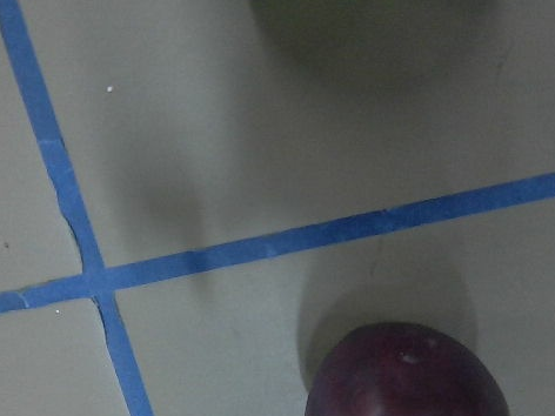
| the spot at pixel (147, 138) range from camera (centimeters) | 20.8 |
